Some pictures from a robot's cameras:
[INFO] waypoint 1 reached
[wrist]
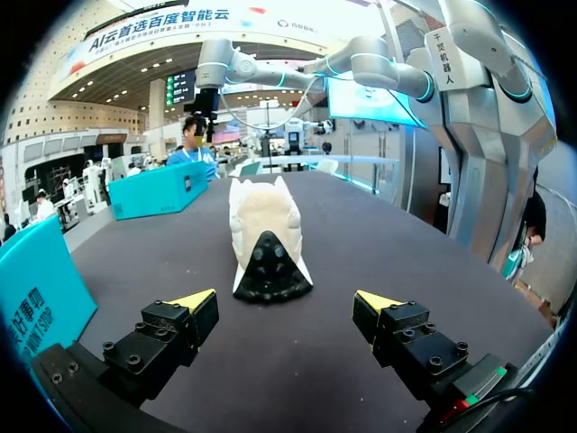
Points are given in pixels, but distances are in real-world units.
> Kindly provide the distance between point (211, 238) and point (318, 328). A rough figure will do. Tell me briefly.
The Euclidean distance from point (211, 238) to point (318, 328) measures 27 cm.
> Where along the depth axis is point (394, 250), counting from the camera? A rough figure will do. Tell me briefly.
The camera sees point (394, 250) at a depth of 29 cm.
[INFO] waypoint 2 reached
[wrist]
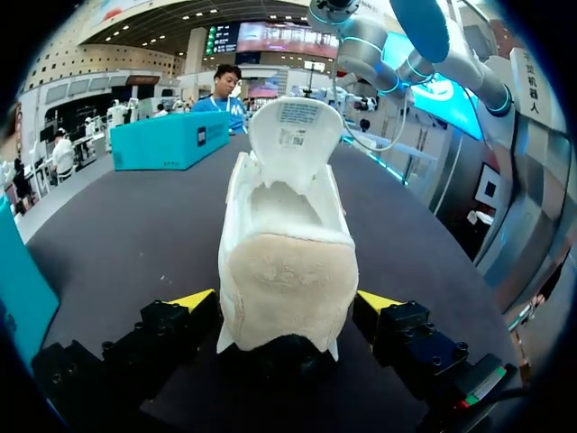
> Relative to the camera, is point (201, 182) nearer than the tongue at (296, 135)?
No
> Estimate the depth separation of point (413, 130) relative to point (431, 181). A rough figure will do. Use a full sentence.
From the viewpoint, point (413, 130) is farther than point (431, 181) by approximately 139 cm.
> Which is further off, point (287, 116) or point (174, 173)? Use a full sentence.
Seen from the camera, of point (287, 116) and point (174, 173) the further one is point (174, 173).
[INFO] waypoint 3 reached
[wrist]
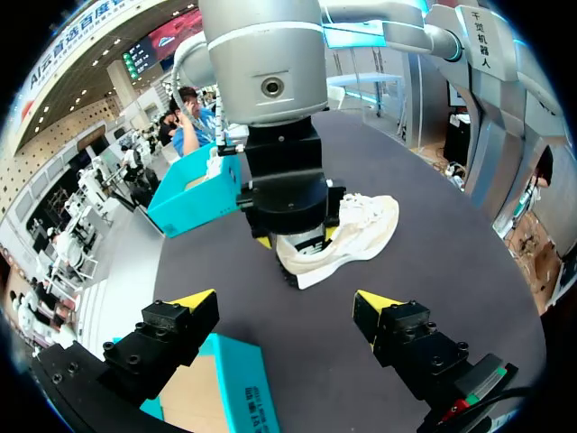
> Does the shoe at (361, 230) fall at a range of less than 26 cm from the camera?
No
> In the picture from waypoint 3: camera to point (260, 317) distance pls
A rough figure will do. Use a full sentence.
The estimated depth of point (260, 317) from the camera is 35 cm.
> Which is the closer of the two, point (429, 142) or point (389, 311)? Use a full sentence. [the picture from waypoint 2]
Of point (429, 142) and point (389, 311), nearest the camera position is point (389, 311).
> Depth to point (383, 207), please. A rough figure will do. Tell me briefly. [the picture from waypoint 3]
The camera is separated from point (383, 207) by 36 cm.
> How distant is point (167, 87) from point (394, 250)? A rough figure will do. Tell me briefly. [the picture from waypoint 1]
The distance separating point (394, 250) and point (167, 87) is roughly 814 cm.
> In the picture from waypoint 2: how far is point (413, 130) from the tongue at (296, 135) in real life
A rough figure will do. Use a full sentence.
The direct distance between the tongue at (296, 135) and point (413, 130) works out to 417 cm.
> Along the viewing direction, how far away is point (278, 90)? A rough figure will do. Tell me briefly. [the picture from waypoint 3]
From the lens, point (278, 90) is about 11 cm away.
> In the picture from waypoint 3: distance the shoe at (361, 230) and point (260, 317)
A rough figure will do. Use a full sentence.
distance from the shoe at (361, 230) to point (260, 317) is roughly 26 cm
